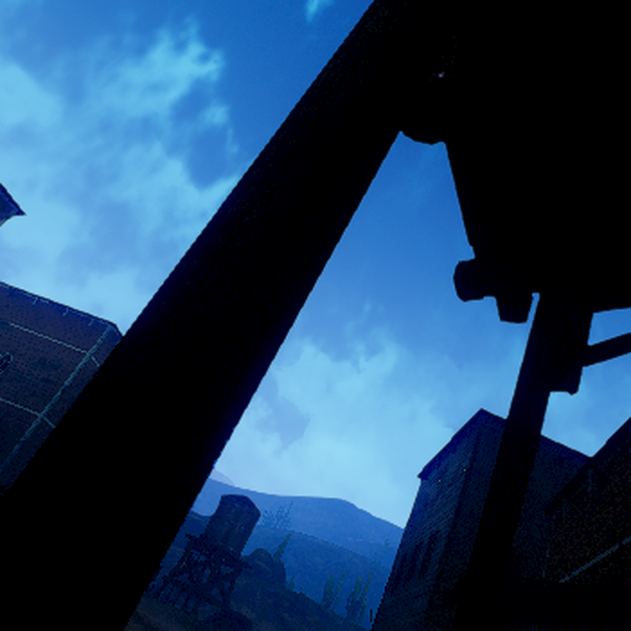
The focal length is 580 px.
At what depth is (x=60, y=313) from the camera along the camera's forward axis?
34849 mm

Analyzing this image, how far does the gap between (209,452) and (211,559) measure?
3430 cm

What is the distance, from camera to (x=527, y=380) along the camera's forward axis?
3.05 m

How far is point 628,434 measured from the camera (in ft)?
33.3

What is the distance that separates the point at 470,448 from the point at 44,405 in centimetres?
2273

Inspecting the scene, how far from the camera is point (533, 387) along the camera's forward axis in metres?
3.01

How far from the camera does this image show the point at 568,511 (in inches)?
505

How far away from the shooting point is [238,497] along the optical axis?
34548 millimetres

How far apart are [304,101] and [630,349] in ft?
8.69

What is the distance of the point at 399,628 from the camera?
61.9 ft

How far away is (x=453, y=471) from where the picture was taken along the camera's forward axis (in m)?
20.7

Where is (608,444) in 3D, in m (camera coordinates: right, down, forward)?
(5.69, 2.50, 10.65)

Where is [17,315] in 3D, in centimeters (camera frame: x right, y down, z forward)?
(-1700, -2, 3492)

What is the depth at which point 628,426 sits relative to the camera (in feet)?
32.4

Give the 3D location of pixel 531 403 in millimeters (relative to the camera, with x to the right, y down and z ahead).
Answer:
(1152, 466, 2958)
